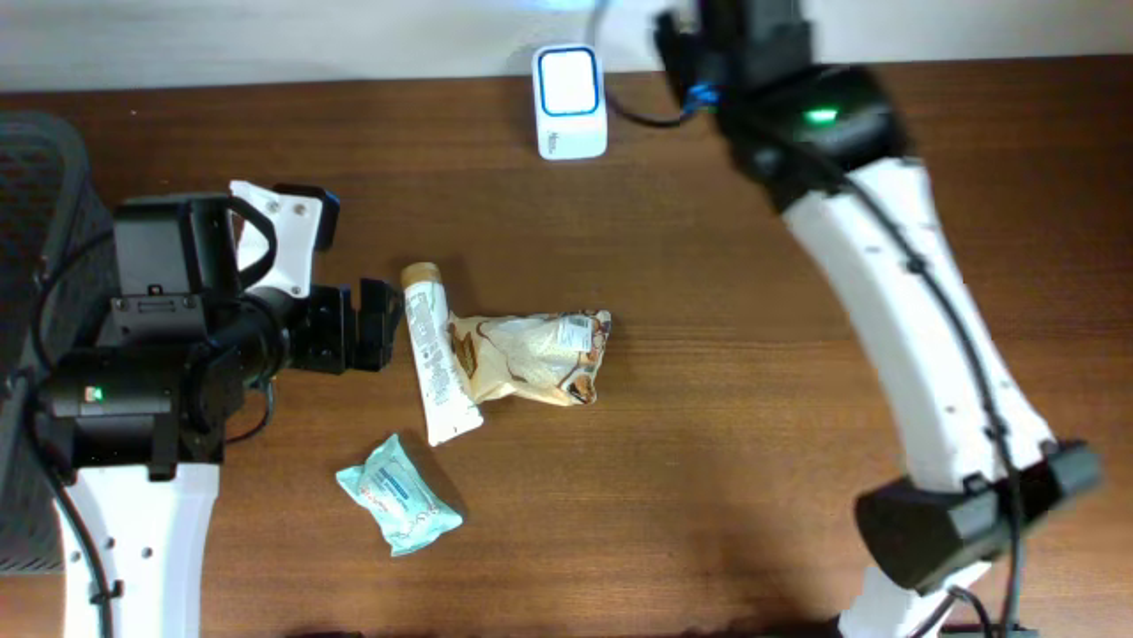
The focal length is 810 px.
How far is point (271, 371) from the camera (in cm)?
53.4
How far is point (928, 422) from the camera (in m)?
0.44
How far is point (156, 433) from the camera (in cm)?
39.7
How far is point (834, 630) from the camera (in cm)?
69.6
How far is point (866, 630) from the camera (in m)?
0.64
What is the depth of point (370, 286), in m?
0.58
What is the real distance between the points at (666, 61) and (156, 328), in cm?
39.5
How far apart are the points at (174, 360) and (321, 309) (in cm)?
16.1
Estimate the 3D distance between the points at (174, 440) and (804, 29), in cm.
41.3
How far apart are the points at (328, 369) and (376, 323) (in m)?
0.05
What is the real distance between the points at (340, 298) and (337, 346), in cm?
3.5
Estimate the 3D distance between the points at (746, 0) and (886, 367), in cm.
22.4
